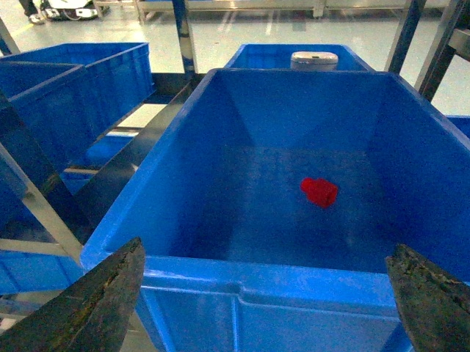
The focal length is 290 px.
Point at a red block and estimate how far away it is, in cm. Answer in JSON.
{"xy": [319, 192], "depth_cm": 48.4}
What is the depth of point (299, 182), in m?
0.556
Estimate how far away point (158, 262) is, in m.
0.197
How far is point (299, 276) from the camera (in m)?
0.185
